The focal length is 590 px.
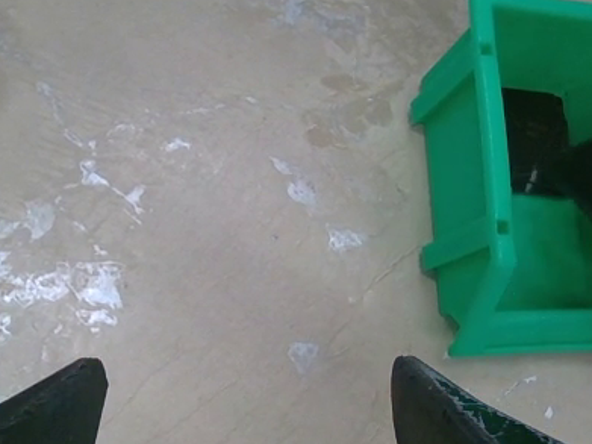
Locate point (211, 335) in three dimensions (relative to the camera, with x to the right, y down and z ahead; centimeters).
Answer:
(-4.4, 5.9, 30.3)

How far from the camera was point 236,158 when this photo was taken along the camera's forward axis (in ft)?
1.092

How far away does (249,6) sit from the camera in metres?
0.361

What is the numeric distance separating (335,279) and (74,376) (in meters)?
0.216

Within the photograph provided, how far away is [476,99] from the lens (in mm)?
301

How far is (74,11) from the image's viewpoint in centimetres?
33.4

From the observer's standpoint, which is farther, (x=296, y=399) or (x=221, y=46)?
(x=221, y=46)

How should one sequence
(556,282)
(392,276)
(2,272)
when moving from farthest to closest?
(556,282)
(392,276)
(2,272)

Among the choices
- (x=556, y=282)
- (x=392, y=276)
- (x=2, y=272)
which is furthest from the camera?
(x=556, y=282)

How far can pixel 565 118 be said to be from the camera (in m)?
0.389

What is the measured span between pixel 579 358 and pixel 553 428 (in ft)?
0.150

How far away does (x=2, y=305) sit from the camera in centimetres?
28.2

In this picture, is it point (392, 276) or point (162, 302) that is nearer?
point (162, 302)

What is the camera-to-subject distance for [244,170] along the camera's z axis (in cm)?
33.2

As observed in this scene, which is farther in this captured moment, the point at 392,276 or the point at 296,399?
the point at 392,276

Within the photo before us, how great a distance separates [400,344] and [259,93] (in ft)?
0.539

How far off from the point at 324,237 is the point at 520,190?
0.130 meters

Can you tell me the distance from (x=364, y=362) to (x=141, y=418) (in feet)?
0.397

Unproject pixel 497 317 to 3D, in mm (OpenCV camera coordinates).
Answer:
(101, 48, 294)

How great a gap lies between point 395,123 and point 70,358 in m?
0.228

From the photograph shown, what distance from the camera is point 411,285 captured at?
33.8 cm

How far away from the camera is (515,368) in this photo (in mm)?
339

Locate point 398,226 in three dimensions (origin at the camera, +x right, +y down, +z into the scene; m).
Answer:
(0.060, 0.003, 0.346)
